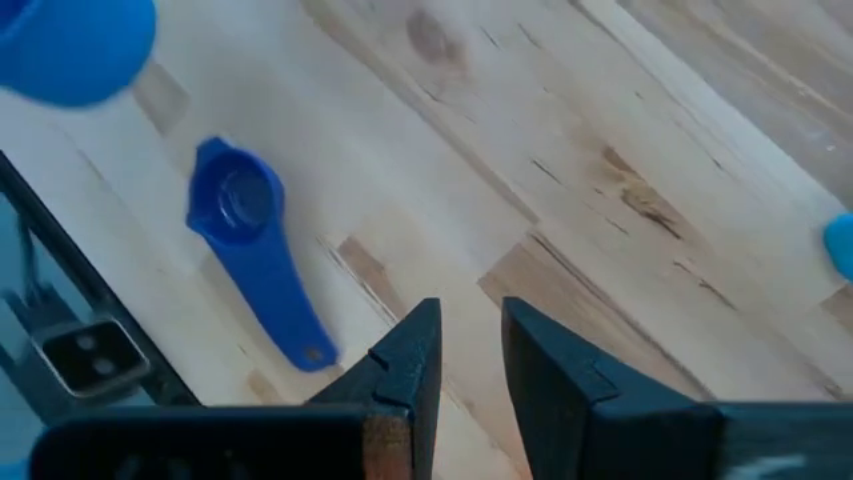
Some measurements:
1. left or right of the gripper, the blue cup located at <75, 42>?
left
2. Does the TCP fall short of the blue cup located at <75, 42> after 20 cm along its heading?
no
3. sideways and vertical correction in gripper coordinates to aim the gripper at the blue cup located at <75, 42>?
14.4 cm to the left, then 6.9 cm up
